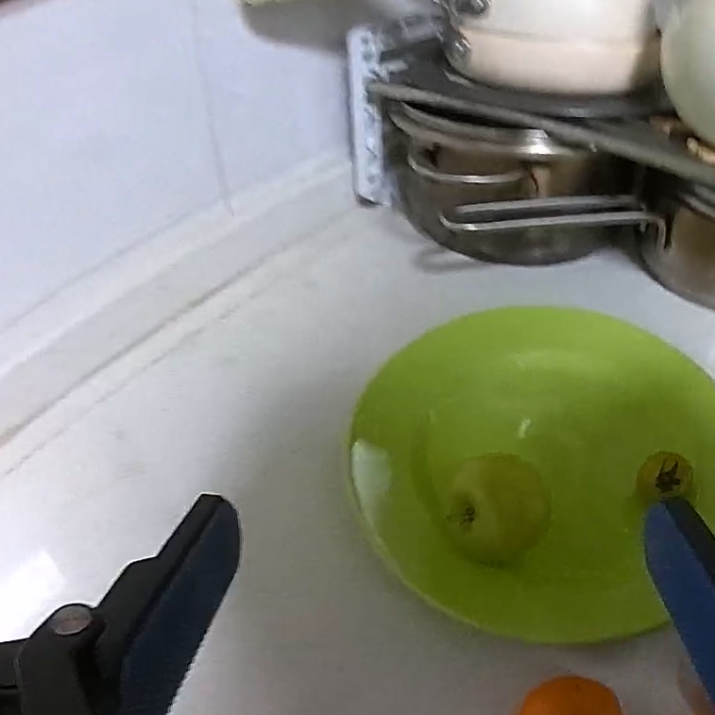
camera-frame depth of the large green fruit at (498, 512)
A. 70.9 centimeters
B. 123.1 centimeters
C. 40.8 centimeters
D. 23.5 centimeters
D. 23.5 centimeters
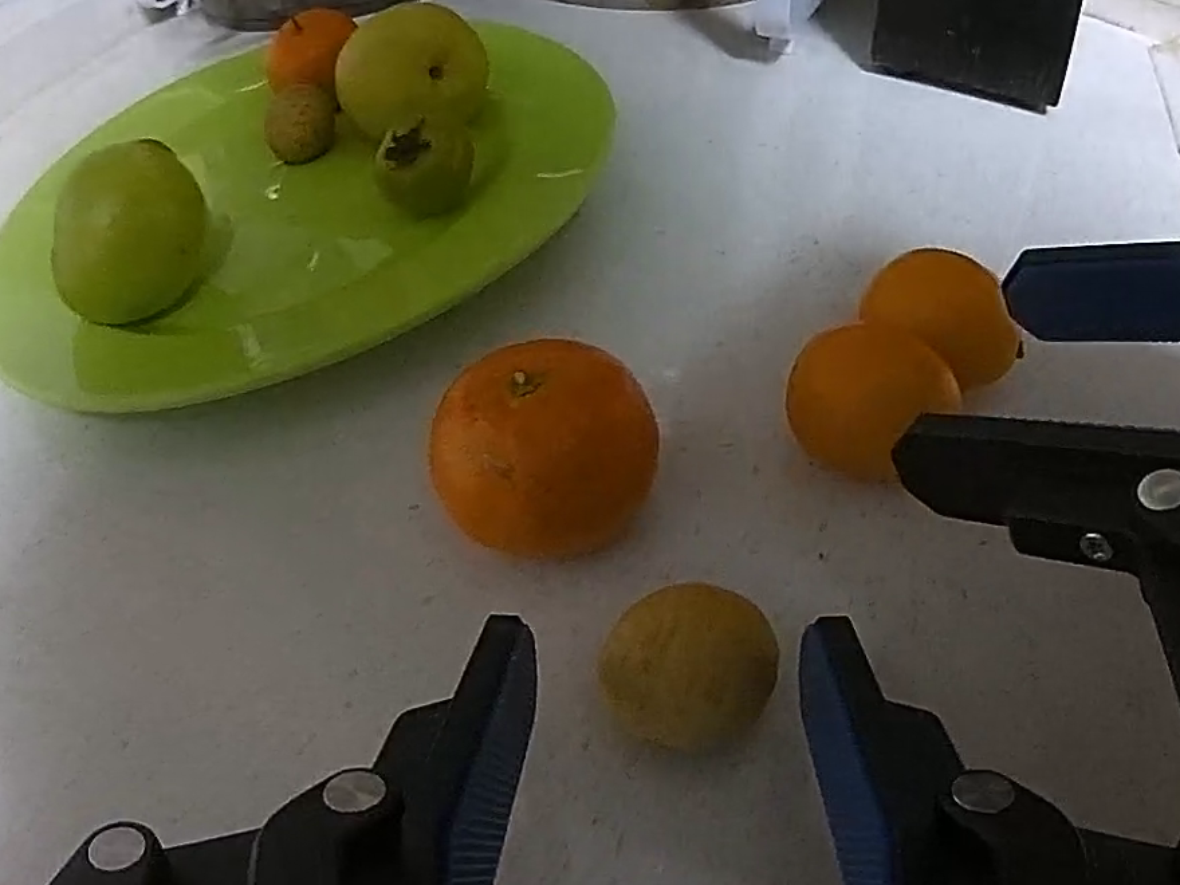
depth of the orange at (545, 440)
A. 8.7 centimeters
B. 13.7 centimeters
B. 13.7 centimeters
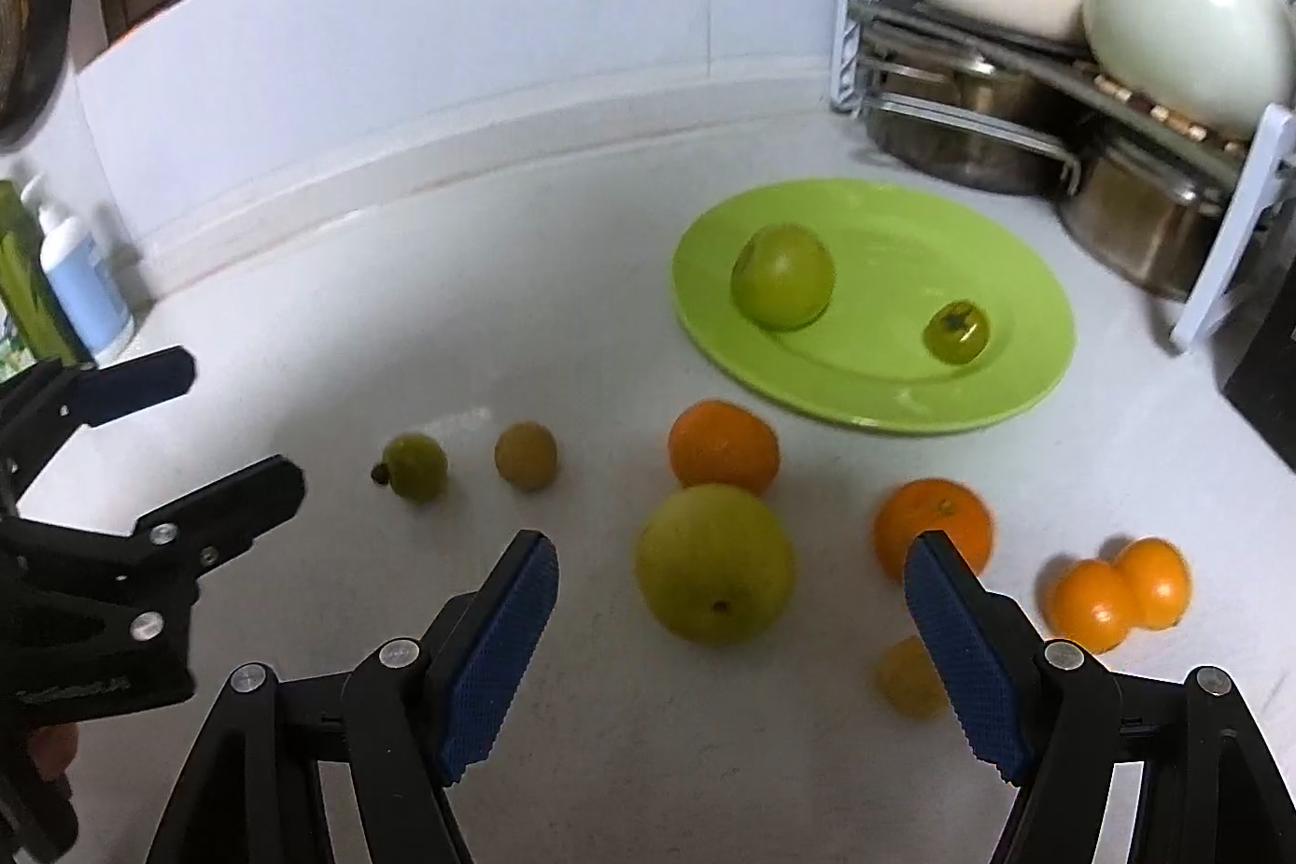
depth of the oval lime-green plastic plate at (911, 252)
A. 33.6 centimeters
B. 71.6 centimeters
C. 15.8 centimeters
A. 33.6 centimeters
